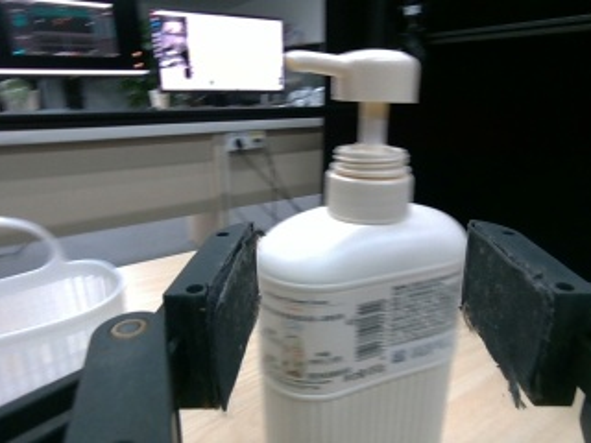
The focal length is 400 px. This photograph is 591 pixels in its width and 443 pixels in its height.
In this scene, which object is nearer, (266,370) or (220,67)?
(266,370)

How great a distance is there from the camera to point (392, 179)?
0.156 m

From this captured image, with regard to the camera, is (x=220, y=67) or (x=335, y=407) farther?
(x=220, y=67)

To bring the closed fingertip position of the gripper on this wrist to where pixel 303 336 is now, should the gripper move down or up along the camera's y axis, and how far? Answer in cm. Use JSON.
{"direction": "down", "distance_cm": 3.8}

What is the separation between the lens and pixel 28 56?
5.366 feet

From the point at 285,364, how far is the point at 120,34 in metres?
1.949

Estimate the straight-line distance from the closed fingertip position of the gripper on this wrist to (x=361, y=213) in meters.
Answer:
0.048

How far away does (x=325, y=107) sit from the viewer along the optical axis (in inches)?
55.37

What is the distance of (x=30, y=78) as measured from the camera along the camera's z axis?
168.6 centimetres

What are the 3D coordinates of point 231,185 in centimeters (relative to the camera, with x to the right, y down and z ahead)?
(-27.3, -15.7, 177.8)

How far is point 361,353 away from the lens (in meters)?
0.165

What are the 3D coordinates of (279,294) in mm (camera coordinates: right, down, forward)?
(-6, 29, 159)

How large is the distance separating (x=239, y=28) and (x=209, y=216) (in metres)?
0.870

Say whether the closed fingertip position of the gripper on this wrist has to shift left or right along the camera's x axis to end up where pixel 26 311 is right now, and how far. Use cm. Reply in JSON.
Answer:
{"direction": "left", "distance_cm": 22.7}

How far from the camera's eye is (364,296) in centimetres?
15.6

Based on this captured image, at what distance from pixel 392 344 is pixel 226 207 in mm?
1663

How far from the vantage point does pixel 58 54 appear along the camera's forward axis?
167.7 centimetres

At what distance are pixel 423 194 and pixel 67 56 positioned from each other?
1524mm

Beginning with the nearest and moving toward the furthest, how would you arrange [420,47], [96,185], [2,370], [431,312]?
[431,312]
[2,370]
[420,47]
[96,185]

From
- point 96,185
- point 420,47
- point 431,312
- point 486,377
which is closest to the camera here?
point 431,312

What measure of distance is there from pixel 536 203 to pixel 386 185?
1.194 m

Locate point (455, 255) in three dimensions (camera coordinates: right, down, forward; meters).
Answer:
(0.067, 0.014, 0.163)

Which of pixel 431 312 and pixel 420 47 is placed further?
pixel 420 47

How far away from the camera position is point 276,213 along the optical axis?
6.271 feet

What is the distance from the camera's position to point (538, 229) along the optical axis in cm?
114.6

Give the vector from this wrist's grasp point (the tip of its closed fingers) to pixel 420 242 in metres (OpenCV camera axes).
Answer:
(0.031, 0.001, 0.046)

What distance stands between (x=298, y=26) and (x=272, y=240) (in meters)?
5.808
